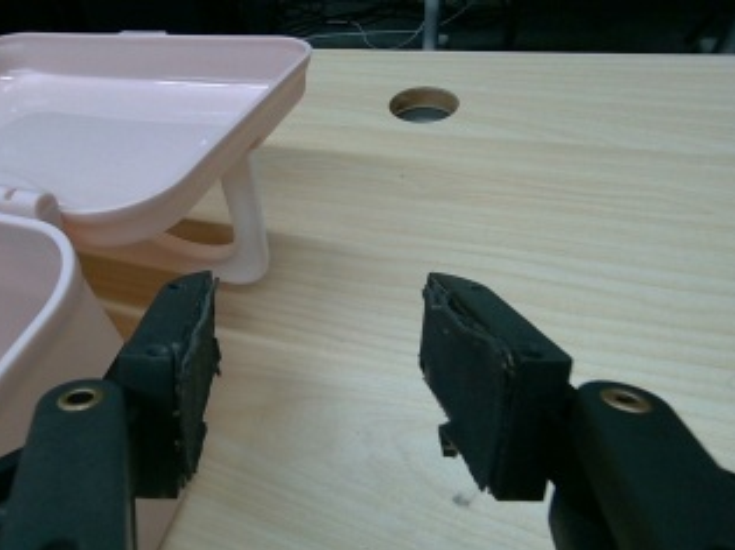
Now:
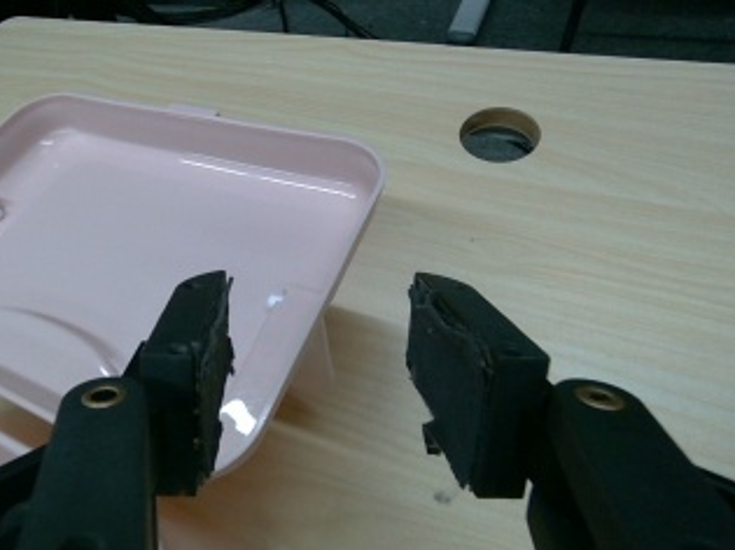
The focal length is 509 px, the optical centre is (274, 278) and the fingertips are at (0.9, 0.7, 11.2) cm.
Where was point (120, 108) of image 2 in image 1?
[78, 40]
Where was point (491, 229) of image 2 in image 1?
[418, 168]
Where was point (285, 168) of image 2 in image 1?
[223, 76]
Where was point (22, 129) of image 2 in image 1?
out of view
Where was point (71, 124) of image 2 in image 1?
[30, 65]
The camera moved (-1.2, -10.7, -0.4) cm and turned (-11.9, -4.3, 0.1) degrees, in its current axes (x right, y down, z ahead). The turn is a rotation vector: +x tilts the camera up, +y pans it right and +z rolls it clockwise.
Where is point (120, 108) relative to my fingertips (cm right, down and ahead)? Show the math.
Same point in image 1: (78, 40)
Lens distortion: small
Corrected for the turn = (78, 40) rotated by (11.9, 4.3, -0.1) degrees = (98, -95)
Shift in y = -95 - 108 = -203 px
Pixels from centre = -95 - 278 = -373 px
Depth = (focal length * move down - pixels from centre * move ahead) / shift = (509 * (-10.7) - (-373) * (-0.4)) / (-203) = (-5446.3 - 149.2) / (-203) = -5595.5 / (-203) = 27.6 cm
Right of the camera = (x - centre x) * depth / focal length = (120 - 274) * 27.6 / 509 = -8.4 cm
Down from the camera = (y - centre y) * depth / focal length = (108 - 278) * 27.6 / 509 = -9.2 cm
Offset = (right, down, depth) - fingertips = (-8.4, -9.2, 27.6) - (0.9, 0.7, 11.2) = (-9.3, -9.9, 16.4) cm
Is that point where the fingertips would close? no
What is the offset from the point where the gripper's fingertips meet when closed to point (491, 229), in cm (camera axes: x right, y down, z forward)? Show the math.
Same point in image 1: (418, 168)
Lens distortion: small
Corrected for the turn = (418, 168) rotated by (11.9, 4.3, -0.1) degrees = (472, 45)
Shift in y = 45 - 229 = -184 px
Pixels from centre = 45 - 278 = -233 px
Depth = (focal length * move down - pixels from centre * move ahead) / shift = (509 * (-10.7) - (-233) * (-0.4)) / (-184) = (-5446.3 - 93.2) / (-184) = -5539.5 / (-184) = 30.1 cm
Right of the camera = (x - centre x) * depth / focal length = (491 - 274) * 30.1 / 509 = 12.8 cm
Down from the camera = (y - centre y) * depth / focal length = (229 - 278) * 30.1 / 509 = -2.9 cm
Offset = (right, down, depth) - fingertips = (12.8, -2.9, 30.1) - (0.9, 0.7, 11.2) = (11.9, -3.6, 18.9) cm
Is that point where the fingertips would close? no
